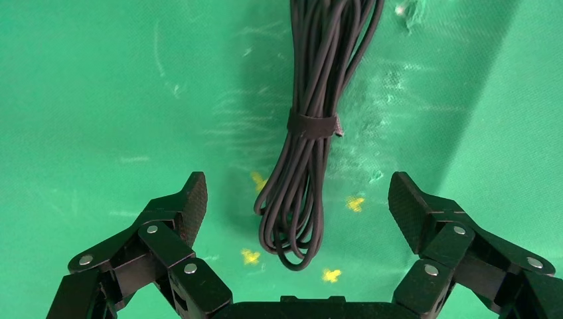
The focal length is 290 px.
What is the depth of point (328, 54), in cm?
13.9
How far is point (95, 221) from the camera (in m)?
0.21
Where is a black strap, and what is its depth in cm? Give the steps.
Location: (309, 127)
Edge pixels: (287, 122), (335, 129)
Size in pixels = √((335 − 287)² + (129 − 122)²) = 49 px
Actual size ≈ 2.6 cm
Depth = focal length × actual size ÷ size in pixels = 290 × 2.6 ÷ 49 = 15.4 cm
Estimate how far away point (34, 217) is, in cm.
20.9
